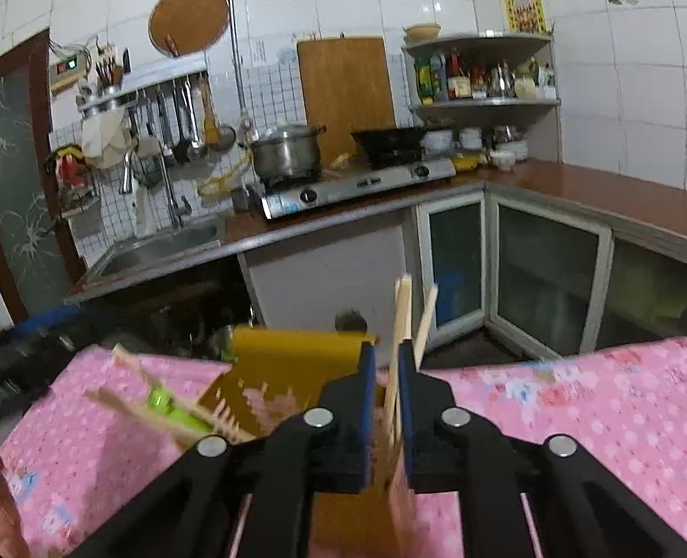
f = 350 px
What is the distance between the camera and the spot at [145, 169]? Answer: 124.3 centimetres
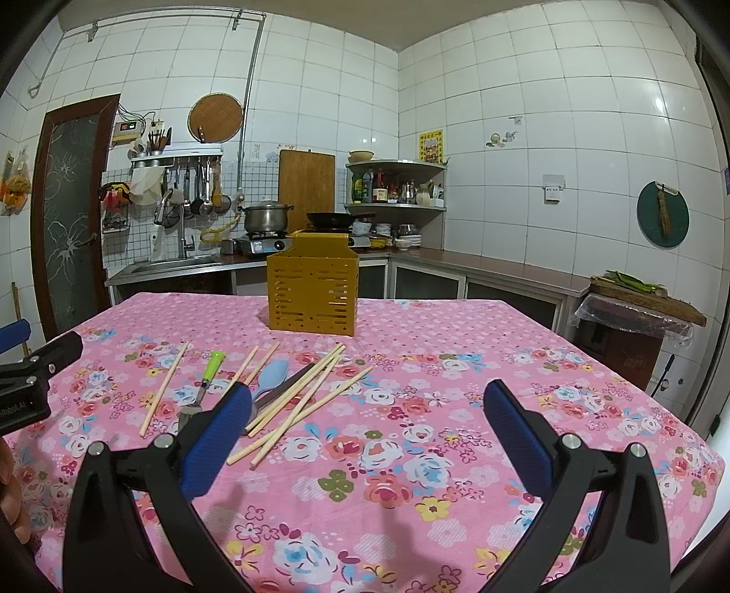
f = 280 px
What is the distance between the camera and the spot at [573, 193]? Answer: 117.5 centimetres
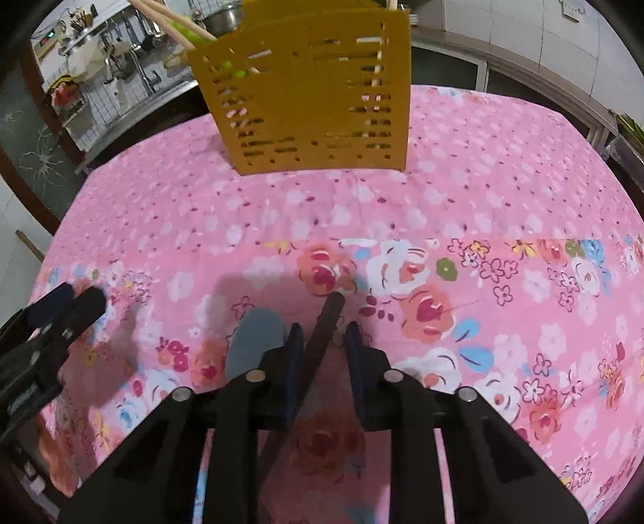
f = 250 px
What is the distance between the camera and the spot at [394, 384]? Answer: 7.1 centimetres
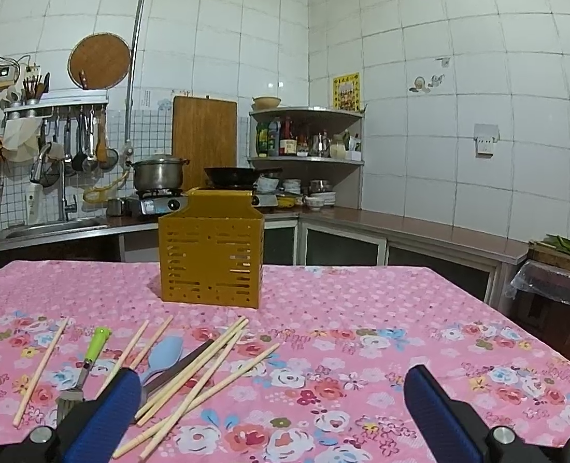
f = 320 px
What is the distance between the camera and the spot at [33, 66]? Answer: 115.2 centimetres
